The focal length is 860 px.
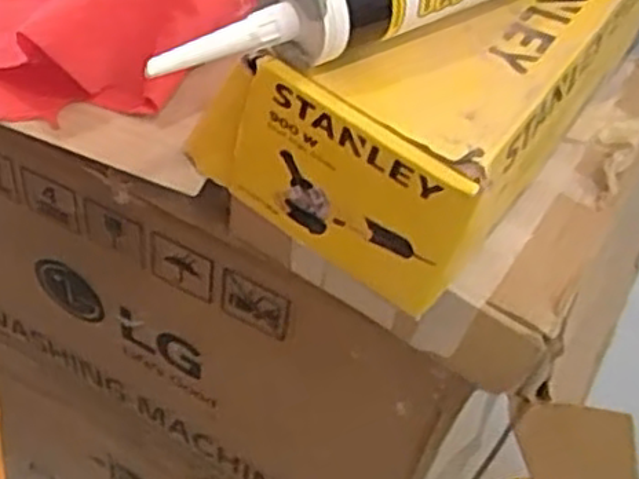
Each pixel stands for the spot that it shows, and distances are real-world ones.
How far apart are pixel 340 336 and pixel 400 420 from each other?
90 mm

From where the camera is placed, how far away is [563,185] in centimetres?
57.9

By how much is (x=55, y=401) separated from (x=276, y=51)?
71.5 centimetres

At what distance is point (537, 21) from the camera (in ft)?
1.576

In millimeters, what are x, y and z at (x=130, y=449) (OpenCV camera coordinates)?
(-212, 233, 969)

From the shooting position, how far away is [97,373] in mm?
881

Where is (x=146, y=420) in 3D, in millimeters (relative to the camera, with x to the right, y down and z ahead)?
(-180, 187, 900)

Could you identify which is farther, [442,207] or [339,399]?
[339,399]

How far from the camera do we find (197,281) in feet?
2.146

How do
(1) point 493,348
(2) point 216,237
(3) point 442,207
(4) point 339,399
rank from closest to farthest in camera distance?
(3) point 442,207 → (1) point 493,348 → (2) point 216,237 → (4) point 339,399

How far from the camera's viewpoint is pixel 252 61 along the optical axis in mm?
424

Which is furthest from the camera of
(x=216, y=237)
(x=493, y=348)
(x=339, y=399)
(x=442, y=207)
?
(x=339, y=399)

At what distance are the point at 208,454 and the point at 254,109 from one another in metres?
0.521

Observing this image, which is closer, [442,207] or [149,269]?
[442,207]

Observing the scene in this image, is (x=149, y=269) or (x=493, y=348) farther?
(x=149, y=269)

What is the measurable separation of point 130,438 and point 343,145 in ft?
2.082

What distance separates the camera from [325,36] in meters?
0.388

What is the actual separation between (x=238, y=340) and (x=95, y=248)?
14.2 centimetres

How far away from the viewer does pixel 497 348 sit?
1.703 ft

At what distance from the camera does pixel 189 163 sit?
514 mm

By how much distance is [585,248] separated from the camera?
1.800ft

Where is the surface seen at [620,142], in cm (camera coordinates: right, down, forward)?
(19.4, -6.5, 59.2)

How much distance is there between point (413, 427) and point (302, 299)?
0.133 m
